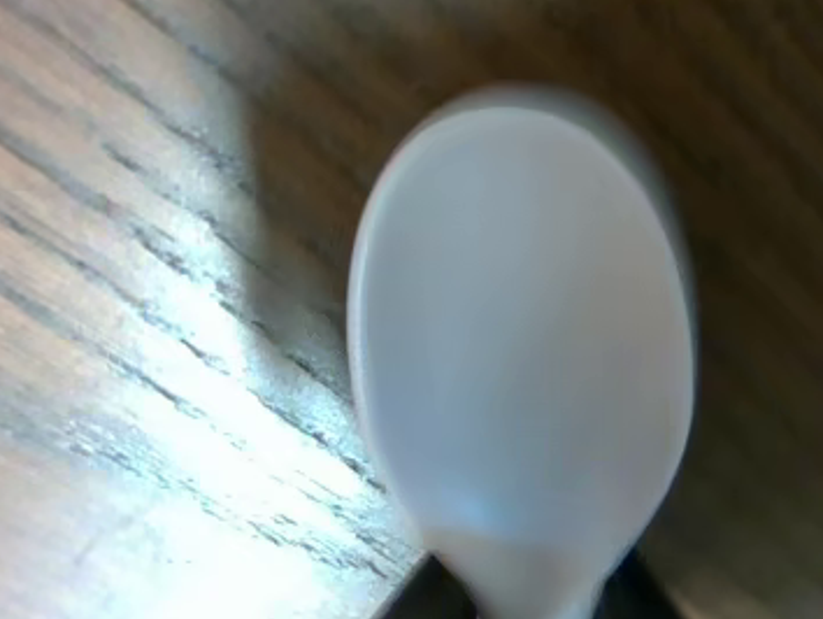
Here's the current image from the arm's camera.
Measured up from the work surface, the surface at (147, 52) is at 0 centimetres.
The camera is 7 centimetres above the work surface.
